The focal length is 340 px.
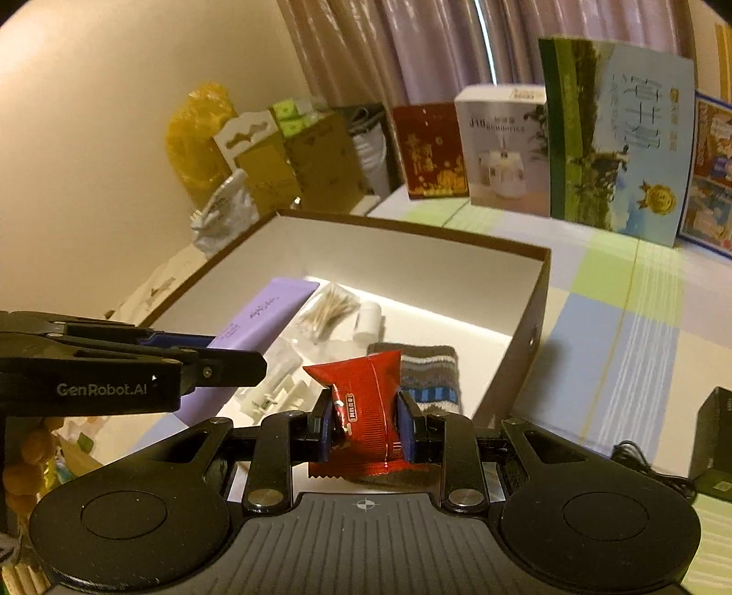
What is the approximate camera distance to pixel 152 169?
1.224 meters

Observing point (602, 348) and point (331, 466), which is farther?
point (602, 348)

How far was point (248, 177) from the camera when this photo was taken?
1117mm

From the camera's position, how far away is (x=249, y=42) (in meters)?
1.268

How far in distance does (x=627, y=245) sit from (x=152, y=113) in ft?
5.582

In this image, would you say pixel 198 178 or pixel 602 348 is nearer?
pixel 602 348

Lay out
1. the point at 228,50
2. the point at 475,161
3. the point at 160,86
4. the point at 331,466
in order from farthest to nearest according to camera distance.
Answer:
the point at 228,50 > the point at 160,86 > the point at 475,161 > the point at 331,466

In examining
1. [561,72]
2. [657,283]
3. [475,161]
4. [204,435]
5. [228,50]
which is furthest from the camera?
[228,50]

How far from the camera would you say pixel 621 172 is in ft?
1.053

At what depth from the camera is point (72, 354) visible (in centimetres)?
8.1

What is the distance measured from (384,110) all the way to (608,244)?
4.340 ft

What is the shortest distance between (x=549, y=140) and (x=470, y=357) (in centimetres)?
30.8

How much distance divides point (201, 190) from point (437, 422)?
5.151 ft

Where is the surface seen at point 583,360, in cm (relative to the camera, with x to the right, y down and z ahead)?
(21.2, 4.3, 28.3)

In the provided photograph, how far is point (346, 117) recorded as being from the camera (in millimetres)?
1293

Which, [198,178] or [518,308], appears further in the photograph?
[198,178]

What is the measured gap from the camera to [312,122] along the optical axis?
1.112 meters

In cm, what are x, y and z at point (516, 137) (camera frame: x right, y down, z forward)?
(20.6, -24.3, 38.8)

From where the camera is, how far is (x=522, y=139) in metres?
0.385

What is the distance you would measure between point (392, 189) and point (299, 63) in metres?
0.900

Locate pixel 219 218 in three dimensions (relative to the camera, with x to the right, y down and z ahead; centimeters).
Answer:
(-48.5, -32.6, 104.0)

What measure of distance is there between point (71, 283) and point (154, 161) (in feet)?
2.182

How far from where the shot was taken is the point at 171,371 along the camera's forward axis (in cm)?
10.5
